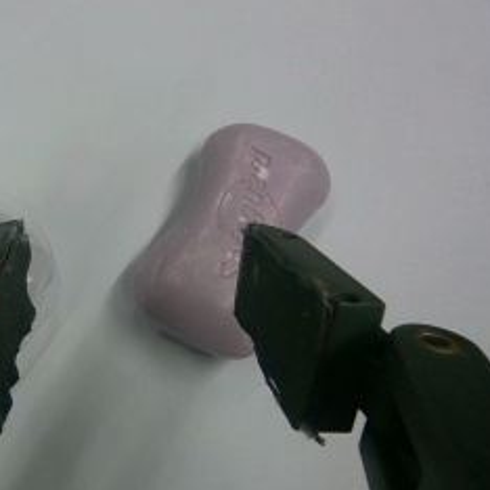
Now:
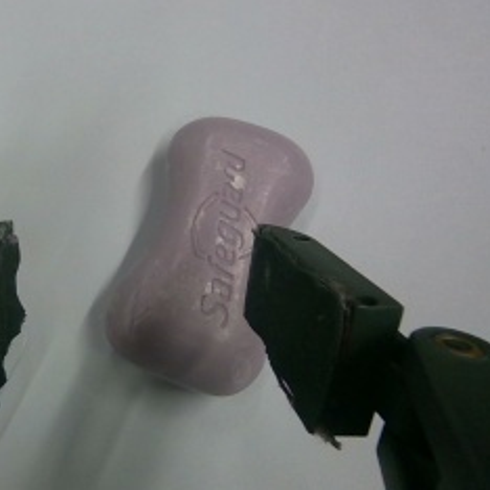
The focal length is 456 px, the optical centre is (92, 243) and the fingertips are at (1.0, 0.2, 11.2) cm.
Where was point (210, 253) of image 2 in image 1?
[233, 229]
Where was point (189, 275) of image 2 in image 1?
[213, 244]
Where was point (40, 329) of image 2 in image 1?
[71, 290]
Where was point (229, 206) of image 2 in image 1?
[253, 192]
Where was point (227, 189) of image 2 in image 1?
[252, 178]
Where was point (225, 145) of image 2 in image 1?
[254, 143]
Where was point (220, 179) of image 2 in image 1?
[248, 169]
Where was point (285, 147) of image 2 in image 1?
[307, 152]
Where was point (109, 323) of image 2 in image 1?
[137, 281]
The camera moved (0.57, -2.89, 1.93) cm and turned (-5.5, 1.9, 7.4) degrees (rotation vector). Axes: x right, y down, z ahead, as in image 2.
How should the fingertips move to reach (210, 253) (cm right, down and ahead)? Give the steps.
Same point in image 1: (233, 229)
Lens distortion: small
With the camera's turn undone = (233, 229) rotated by (5.5, -1.9, -7.4) degrees = (212, 168)
Parallax in y = 168 - 253 = -85 px
Pixels from centre = 168 - 243 = -75 px
Depth = (focal length · move down - pixels from centre · move ahead) / parallax = (456 · (-2.89) - (-75) · 1.93) / (-85) = (-1317.84 - (-144.75)) / (-85) = -1173.09 / (-85) = 13.8 cm
Right of the camera = (x - centre x) · depth / focal length = (210 - 92) · 13.8 / 456 = 3.6 cm
Down from the camera = (y - centre y) · depth / focal length = (253 - 243) · 13.8 / 456 = 0.3 cm
From the fingertips = (right, down, depth) - fingertips = (3.6, 0.3, 13.8) - (1.0, 0.2, 11.2) = (2.6, 0.1, 2.6) cm
If I closed now, would that point be between the fingertips? no
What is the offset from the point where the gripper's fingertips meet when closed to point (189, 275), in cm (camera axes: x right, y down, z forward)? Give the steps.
Same point in image 1: (213, 244)
Lens distortion: small
With the camera's turn undone = (213, 244) rotated by (5.5, -1.9, -7.4) degrees = (194, 186)
Parallax in y = 186 - 275 = -89 px
Pixels from centre = 186 - 243 = -57 px
Depth = (focal length · move down - pixels from centre · move ahead) / parallax = (456 · (-2.89) - (-57) · 1.93) / (-89) = (-1317.84 - (-110.01)) / (-89) = -1207.83 / (-89) = 13.6 cm
Right of the camera = (x - centre x) · depth / focal length = (189 - 92) · 13.6 / 456 = 2.9 cm
Down from the camera = (y - centre y) · depth / focal length = (275 - 243) · 13.6 / 456 = 1.0 cm
From the fingertips = (right, down, depth) - fingertips = (2.9, 1.0, 13.6) - (1.0, 0.2, 11.2) = (1.9, 0.8, 2.4) cm
If I closed now, would that point be between the fingertips? no
